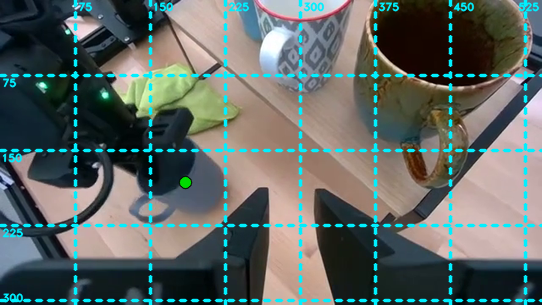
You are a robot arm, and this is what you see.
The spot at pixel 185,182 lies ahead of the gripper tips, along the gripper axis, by 184 millimetres.
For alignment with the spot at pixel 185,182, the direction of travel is left.
